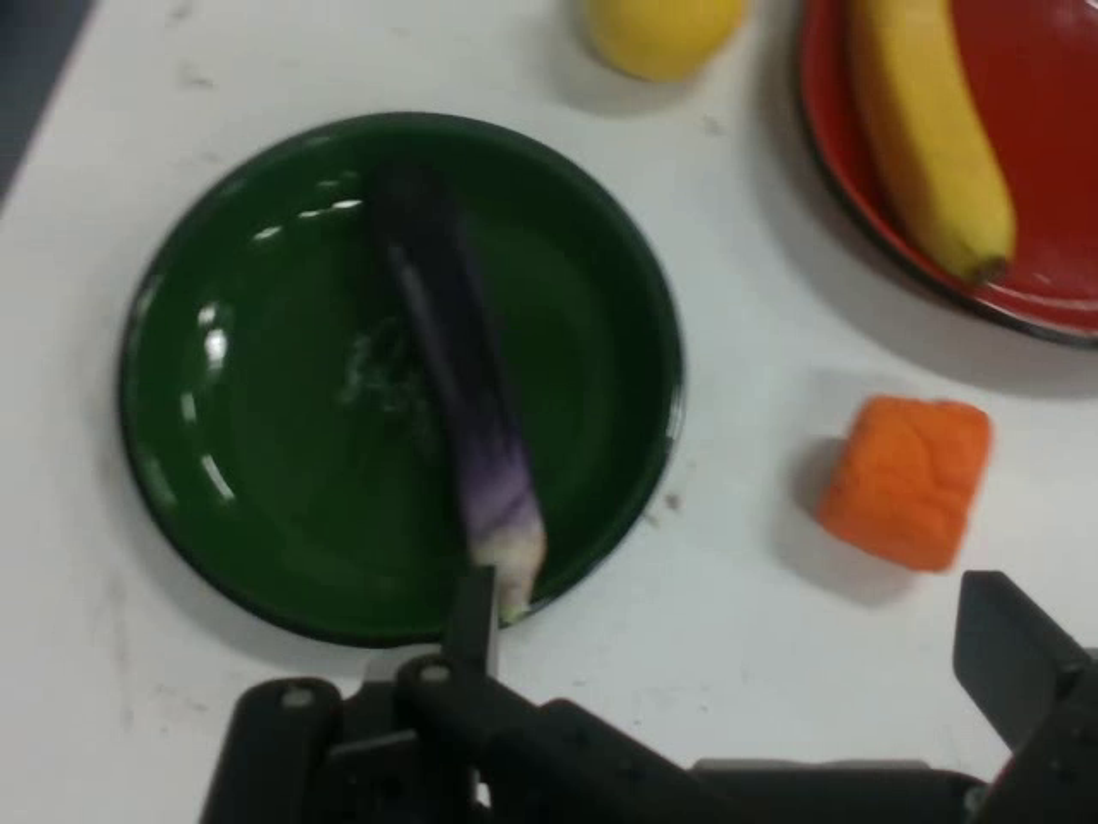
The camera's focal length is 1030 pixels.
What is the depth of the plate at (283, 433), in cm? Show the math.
True size ≈ 21.6 cm
Opposite edges: (130, 463), (666, 289)
Size in pixels = √((666 − 130)² + (463 − 289)²) = 564 px
Distance = focal length × true size ÷ size in pixels = 1030 × 21.6 ÷ 564 = 39.4 cm
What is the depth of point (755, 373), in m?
0.44
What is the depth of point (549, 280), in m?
0.44
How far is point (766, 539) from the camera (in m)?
0.41
